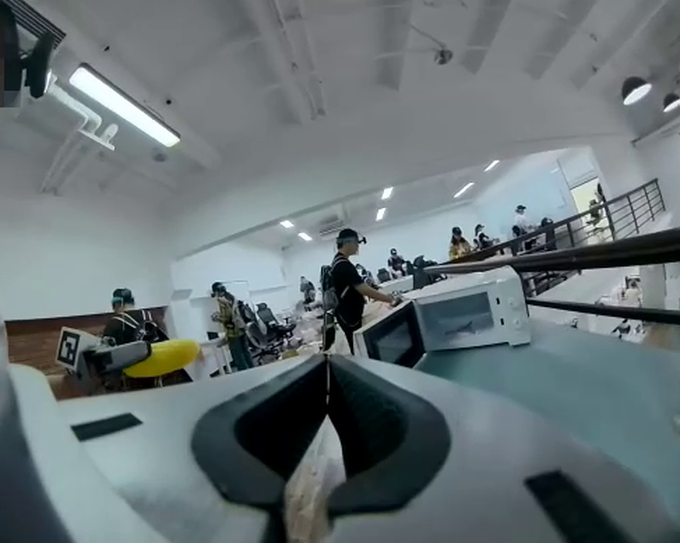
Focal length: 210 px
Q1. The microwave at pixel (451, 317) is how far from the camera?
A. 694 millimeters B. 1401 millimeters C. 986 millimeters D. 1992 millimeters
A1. C.

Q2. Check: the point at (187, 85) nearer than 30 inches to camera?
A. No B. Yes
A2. A.

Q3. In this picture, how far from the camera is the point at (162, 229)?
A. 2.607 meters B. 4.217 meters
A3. A.

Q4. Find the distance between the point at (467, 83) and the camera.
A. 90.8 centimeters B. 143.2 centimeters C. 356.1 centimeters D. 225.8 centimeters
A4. D.

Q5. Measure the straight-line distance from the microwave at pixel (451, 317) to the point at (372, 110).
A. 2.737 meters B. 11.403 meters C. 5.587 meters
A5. A.

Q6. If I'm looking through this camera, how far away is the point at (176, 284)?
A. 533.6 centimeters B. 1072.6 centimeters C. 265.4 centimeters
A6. C.

